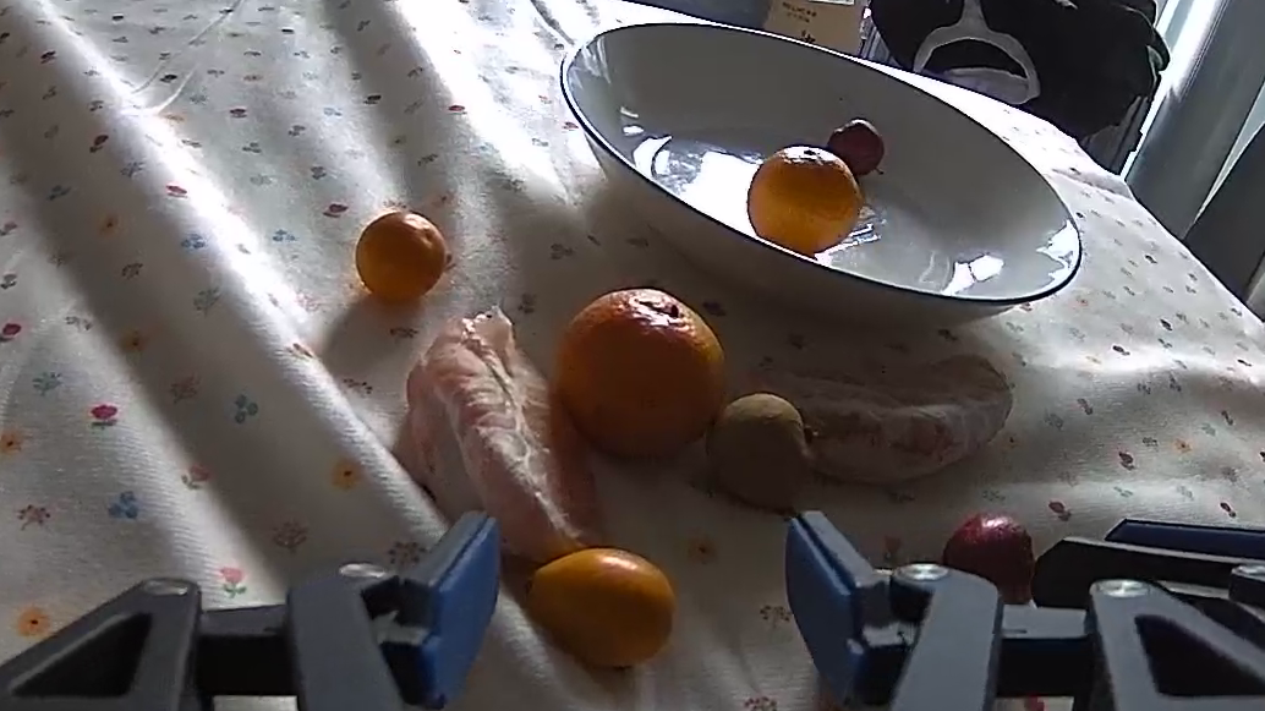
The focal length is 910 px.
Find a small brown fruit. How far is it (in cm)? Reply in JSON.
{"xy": [755, 446], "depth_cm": 21.3}
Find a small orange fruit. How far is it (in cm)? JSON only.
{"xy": [640, 367], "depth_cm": 21.1}
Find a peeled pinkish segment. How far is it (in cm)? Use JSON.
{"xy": [489, 439], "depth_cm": 18.8}
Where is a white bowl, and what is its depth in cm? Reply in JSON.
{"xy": [959, 235], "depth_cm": 35.6}
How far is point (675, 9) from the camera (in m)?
2.766
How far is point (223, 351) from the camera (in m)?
0.205
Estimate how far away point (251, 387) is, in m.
0.200
